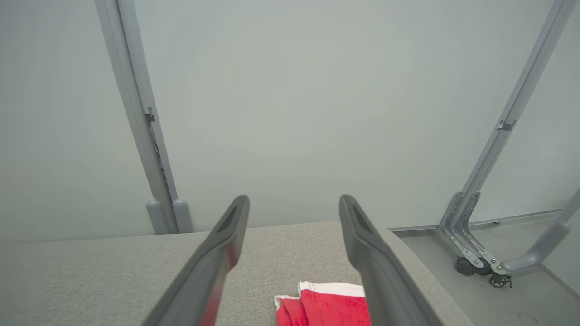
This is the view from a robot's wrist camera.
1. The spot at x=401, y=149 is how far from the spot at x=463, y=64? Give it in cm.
25.3cm
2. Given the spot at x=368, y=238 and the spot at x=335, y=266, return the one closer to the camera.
the spot at x=368, y=238
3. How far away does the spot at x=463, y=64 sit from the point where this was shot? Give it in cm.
54.7cm
